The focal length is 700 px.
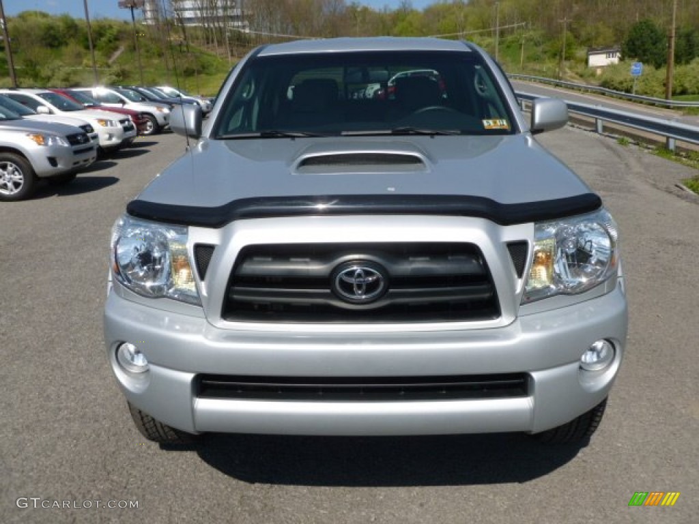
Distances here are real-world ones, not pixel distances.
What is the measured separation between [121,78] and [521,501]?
212 ft

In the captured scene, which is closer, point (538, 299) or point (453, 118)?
point (538, 299)

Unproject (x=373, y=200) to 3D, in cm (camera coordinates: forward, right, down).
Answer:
(242, 8, -21)

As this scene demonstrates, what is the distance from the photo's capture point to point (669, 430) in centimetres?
330

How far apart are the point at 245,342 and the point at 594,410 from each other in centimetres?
153

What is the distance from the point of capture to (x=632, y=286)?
549cm

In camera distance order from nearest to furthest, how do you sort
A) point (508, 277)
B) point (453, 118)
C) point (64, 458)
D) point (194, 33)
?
point (508, 277), point (64, 458), point (453, 118), point (194, 33)

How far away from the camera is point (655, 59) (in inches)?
3110

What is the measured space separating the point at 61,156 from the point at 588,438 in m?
9.68

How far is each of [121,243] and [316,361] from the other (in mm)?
913

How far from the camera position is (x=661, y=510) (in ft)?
8.91

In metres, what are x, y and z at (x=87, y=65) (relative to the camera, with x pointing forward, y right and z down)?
(66.06, -24.69, -18.58)

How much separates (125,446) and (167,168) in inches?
51.0

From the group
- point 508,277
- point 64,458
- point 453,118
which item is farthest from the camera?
point 453,118

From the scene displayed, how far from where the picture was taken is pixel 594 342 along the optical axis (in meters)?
2.53

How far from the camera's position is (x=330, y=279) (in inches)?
95.1

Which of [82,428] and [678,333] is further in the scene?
[678,333]

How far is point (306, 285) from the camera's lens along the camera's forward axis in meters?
2.46

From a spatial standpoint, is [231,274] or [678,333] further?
[678,333]

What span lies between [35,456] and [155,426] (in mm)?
635

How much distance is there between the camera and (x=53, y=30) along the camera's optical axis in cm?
7631

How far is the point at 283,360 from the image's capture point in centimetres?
238

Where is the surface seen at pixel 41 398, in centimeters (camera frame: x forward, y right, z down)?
(373, -164, 73)
